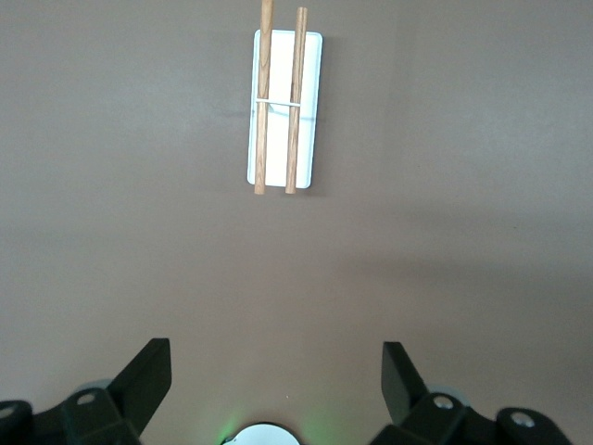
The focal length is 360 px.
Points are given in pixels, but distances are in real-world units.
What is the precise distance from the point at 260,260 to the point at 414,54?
0.418 metres

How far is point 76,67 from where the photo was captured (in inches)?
23.12

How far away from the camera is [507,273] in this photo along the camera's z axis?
609 mm

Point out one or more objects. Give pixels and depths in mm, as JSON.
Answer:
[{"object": "rack", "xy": [314, 110], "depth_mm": 571}]

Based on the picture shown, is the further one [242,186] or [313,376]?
[313,376]

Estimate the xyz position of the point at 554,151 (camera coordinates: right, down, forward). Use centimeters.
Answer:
(40.8, -12.0, 56.9)

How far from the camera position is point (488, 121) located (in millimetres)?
567

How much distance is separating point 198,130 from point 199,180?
83 millimetres

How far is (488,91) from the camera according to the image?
55.8 centimetres

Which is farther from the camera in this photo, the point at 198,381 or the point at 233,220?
the point at 198,381

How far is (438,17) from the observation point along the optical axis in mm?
543

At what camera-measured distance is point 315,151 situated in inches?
23.30

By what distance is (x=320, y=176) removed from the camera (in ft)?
1.963

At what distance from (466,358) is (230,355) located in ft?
1.414

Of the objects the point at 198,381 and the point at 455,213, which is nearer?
the point at 455,213

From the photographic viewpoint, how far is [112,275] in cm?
65.3

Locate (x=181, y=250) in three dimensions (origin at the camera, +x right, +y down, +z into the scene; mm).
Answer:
(-210, 43, 637)

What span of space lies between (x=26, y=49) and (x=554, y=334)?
1017 mm
